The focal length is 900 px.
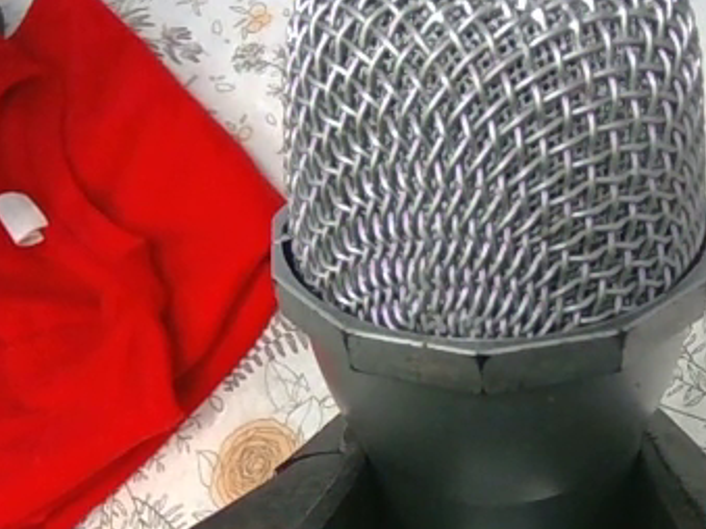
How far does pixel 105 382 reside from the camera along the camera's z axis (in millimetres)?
366

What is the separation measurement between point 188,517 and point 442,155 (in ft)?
1.015

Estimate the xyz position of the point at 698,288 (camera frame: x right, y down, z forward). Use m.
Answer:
(0.036, 0.002, 0.090)

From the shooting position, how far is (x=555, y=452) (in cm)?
9.7

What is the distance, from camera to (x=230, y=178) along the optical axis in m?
0.403

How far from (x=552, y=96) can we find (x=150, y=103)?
38.5cm

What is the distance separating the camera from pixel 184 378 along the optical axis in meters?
0.372

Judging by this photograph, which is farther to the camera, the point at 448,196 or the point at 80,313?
the point at 80,313

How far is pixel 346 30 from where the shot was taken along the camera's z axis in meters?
0.086

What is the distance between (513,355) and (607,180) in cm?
1.9

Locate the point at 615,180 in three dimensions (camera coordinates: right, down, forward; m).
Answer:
(0.025, -0.008, 0.084)

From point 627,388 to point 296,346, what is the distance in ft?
0.943

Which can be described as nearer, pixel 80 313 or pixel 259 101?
pixel 80 313

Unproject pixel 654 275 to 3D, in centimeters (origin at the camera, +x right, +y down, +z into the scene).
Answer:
(3.1, 0.1, 8.9)

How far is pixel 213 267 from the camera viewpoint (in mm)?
383

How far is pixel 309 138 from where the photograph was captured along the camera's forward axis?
0.302 ft

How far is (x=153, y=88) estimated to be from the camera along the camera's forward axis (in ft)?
1.475

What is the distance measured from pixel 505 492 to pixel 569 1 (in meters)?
0.054

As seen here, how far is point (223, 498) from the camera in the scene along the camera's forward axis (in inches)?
14.22

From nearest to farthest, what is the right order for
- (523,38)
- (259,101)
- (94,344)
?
(523,38), (94,344), (259,101)

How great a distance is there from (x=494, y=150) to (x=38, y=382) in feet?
1.096

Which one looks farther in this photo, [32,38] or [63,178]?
[32,38]

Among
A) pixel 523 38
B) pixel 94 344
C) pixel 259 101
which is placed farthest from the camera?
pixel 259 101
